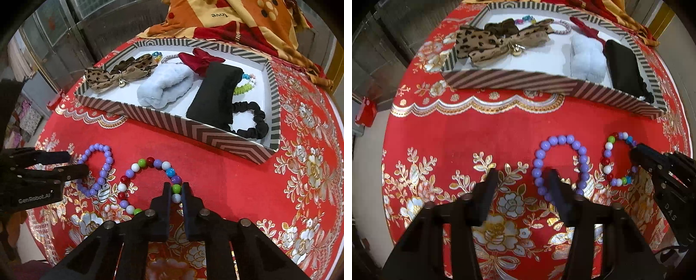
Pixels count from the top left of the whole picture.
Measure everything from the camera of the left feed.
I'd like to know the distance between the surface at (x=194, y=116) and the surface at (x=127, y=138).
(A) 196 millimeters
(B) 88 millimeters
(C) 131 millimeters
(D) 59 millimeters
B
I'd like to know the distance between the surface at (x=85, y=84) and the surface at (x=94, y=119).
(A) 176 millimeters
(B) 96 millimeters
B
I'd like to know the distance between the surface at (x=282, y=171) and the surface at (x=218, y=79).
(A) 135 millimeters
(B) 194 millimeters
A
